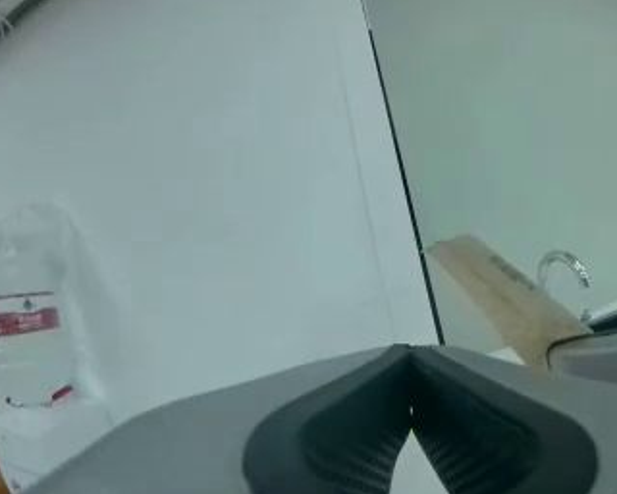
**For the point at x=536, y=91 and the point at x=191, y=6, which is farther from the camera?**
the point at x=191, y=6

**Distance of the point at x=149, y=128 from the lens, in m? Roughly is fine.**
~0.84 m

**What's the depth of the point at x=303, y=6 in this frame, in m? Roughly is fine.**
~0.75 m

